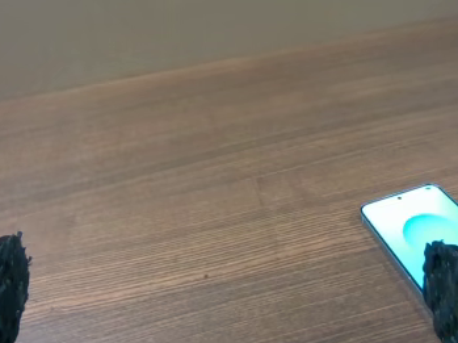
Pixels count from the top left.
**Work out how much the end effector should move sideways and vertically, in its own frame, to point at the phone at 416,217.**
13.3 centimetres to the right; 13.4 centimetres down

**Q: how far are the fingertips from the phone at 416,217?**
roughly 25.7 centimetres

